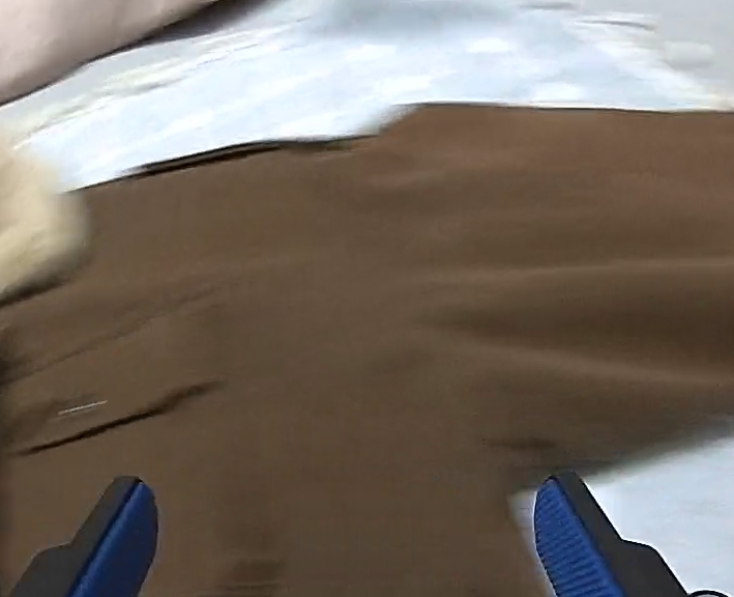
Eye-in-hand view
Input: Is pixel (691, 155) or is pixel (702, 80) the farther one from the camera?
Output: Pixel (702, 80) is the farther one.
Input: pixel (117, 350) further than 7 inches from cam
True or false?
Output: True.
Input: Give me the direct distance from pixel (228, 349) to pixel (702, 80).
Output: About 12.7 inches apart.
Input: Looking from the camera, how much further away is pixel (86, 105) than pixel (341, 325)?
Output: The gap is 9.6 inches.
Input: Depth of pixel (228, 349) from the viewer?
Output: The camera is 9.9 inches from pixel (228, 349).
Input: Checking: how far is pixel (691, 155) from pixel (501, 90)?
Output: About 6.0 inches.
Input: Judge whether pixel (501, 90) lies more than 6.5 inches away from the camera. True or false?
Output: True.
